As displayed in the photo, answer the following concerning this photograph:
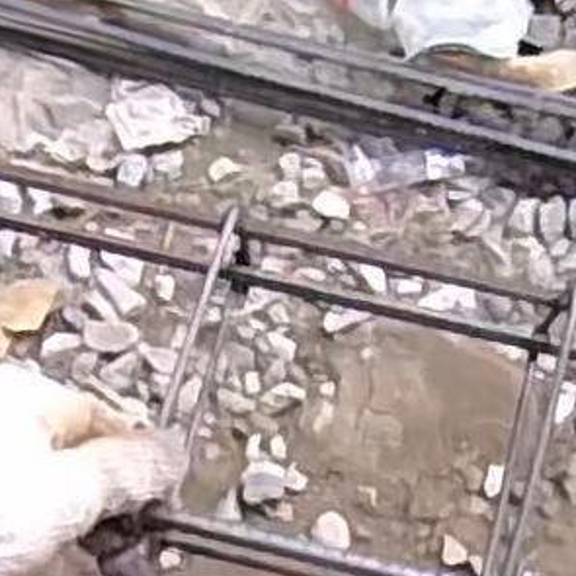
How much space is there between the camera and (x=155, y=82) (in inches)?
33.43

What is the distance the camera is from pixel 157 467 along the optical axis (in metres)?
0.482

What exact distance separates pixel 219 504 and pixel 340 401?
9.7 centimetres

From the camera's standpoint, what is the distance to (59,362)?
0.795 metres

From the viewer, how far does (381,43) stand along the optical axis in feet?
2.796

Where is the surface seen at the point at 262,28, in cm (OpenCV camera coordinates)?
(-1.7, -17.4, 86.7)

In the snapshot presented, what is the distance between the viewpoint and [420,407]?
30.29 inches

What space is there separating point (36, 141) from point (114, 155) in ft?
0.171

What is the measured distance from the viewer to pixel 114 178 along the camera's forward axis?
83.0cm

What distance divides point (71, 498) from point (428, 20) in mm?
481

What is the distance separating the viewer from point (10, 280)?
0.812 meters

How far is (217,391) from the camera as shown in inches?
31.12

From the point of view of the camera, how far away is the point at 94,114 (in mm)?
845

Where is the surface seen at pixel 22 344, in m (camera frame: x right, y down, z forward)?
(-0.164, 0.036, 0.797)

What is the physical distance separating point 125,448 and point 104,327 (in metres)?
0.328

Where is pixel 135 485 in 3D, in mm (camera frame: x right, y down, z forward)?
(-56, 73, 472)

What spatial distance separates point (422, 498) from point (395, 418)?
0.051m
